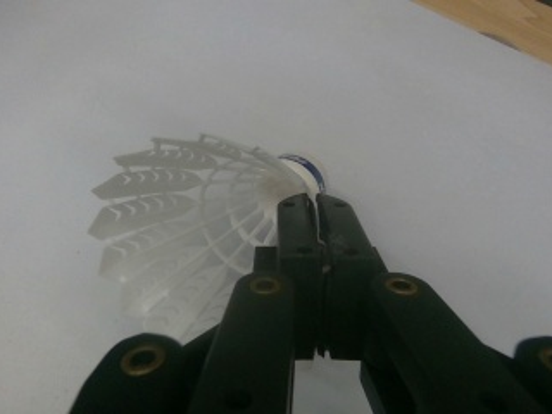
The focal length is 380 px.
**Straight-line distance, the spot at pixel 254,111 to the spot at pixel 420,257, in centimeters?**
approx 11.1 centimeters

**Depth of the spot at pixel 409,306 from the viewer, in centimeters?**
Close to 6.6 centimeters.

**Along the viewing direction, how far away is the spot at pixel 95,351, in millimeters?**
The camera is 143 millimeters from the spot at pixel 95,351.

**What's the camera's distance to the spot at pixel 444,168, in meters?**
Close to 0.197 meters.

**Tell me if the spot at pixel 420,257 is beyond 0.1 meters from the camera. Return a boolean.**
true

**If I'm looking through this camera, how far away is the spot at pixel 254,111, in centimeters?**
Around 19.9 centimeters.

